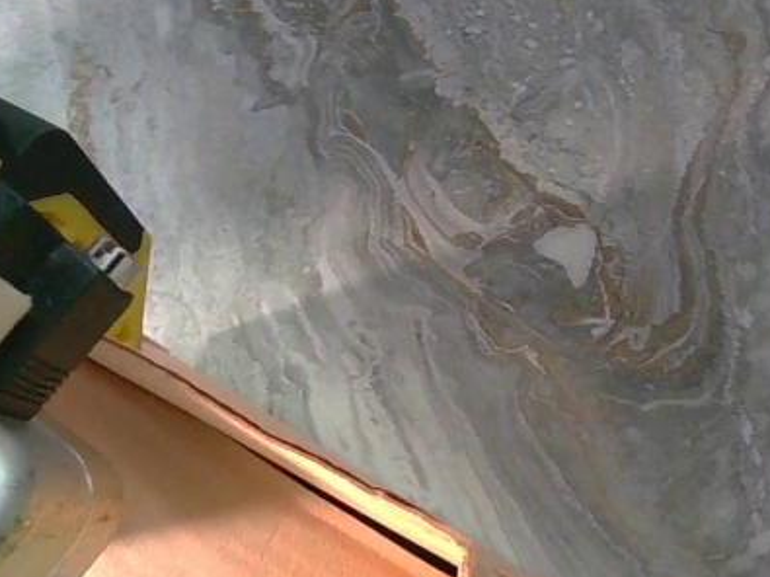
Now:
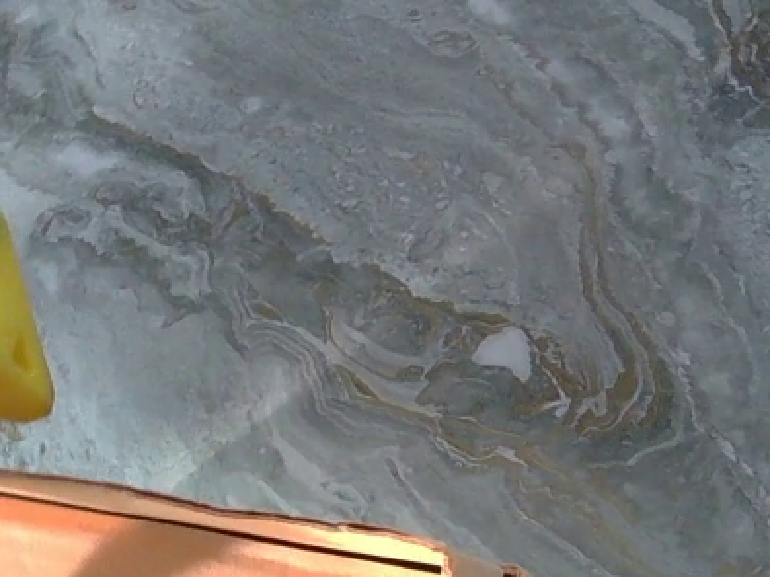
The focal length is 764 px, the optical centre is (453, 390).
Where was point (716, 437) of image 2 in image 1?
[740, 414]
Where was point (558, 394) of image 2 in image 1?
[603, 312]
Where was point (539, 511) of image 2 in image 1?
[538, 422]
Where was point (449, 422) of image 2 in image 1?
[487, 302]
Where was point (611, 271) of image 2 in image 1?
[712, 199]
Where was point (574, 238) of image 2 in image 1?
[689, 148]
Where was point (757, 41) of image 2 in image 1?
out of view
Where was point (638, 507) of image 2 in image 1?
[633, 454]
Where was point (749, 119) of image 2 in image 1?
out of view
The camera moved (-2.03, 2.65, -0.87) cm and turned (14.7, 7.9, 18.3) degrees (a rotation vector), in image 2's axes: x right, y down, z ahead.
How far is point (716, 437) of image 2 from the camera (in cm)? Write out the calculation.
In image 1: (740, 414)
Lens distortion: small
Corrected for the turn = (740, 414) rotated by (-14.7, -7.9, -18.3) degrees = (656, 532)
Parallax in y = 532 - 437 = 95 px
Pixels from centre = 532 - 390 = 142 px
Depth = (focal length × move down - pixels from centre × move ahead) / parallax = (764 × 2.65 - 142 × (-0.87)) / 95 = (2024.6 - (-123.54)) / 95 = 2148.14 / 95 = 22.6 cm
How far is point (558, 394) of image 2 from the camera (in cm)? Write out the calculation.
In image 1: (603, 312)
Lens distortion: small
Corrected for the turn = (603, 312) rotated by (-14.7, -7.9, -18.3) degrees = (497, 480)
Parallax in y = 480 - 394 = 86 px
Pixels from centre = 480 - 390 = 90 px
Depth = (focal length × move down - pixels from centre × move ahead) / parallax = (764 × 2.65 - 90 × (-0.87)) / 86 = (2024.6 - (-78.3)) / 86 = 2102.9 / 86 = 24.5 cm
